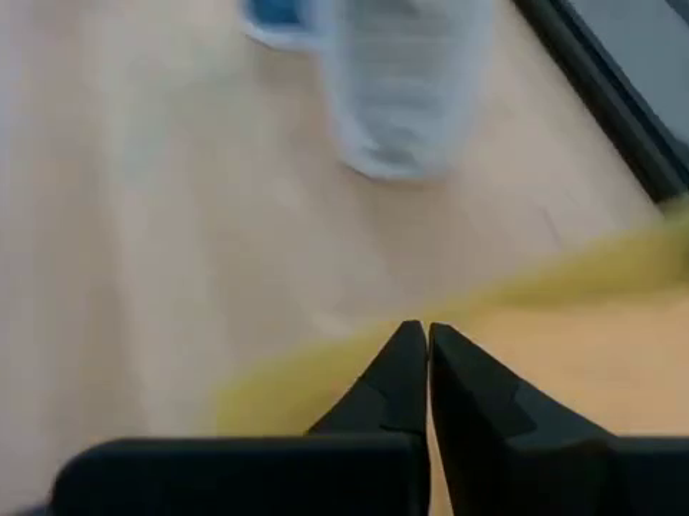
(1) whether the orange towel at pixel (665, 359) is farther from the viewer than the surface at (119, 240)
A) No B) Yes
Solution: A
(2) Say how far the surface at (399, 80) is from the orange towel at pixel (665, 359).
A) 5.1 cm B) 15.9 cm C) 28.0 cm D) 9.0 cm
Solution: B
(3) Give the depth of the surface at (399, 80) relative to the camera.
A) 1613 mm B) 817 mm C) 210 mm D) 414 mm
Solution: C
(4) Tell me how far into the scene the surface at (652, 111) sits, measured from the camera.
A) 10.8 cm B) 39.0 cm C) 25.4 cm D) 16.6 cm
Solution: C
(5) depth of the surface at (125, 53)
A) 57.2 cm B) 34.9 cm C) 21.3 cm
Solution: B
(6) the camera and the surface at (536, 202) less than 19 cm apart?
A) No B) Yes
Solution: A
